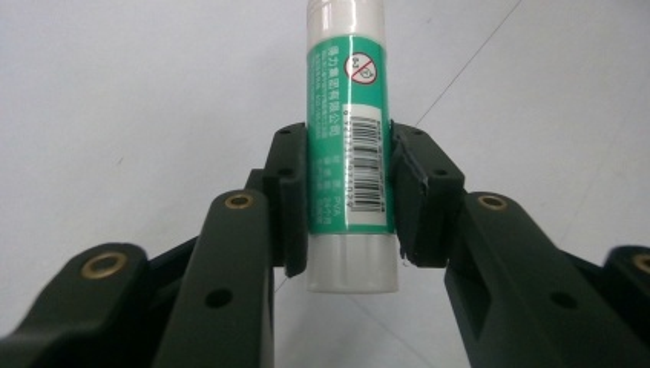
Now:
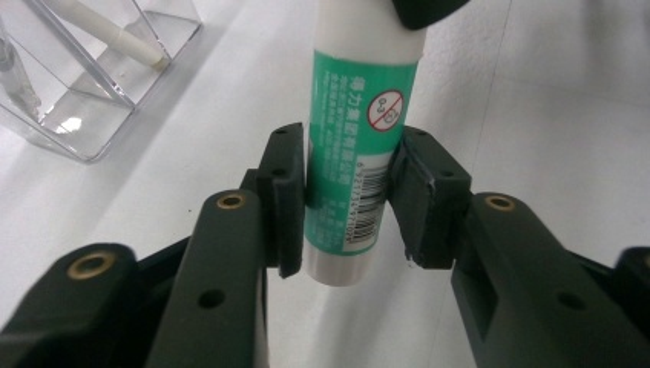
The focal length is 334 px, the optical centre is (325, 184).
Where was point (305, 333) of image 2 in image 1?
[516, 117]
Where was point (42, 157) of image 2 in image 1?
out of view
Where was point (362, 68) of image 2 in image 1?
moved
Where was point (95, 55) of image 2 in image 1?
out of view
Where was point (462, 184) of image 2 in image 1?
on the gripper
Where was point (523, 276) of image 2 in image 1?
on the gripper
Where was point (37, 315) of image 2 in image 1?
on the gripper
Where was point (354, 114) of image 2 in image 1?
moved
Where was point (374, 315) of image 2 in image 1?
[567, 123]
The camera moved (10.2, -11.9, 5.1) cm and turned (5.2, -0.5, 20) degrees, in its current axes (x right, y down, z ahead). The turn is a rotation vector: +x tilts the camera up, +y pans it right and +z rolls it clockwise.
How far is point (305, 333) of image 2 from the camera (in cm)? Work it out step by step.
Match in image 1: (516, 117)
Lens distortion: small
With the camera's turn undone = (516, 117) rotated by (-5.2, 0.5, -20) degrees = (487, 87)
Disparity in y = 87 − 333 = -246 px
Pixels from centre = 87 − 184 = -97 px
Depth = (focal length × move down − pixels from centre × move ahead) ÷ disparity = (334 × (-11.9) − (-97) × 5.1) ÷ (-246) = (-3974.6 − (-494.7)) ÷ (-246) = -3479.9 ÷ (-246) = 14.1 cm
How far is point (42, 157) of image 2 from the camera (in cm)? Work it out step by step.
Match in image 1: out of view, so can't triangulate
Depth by eye ≈ 19.7 cm
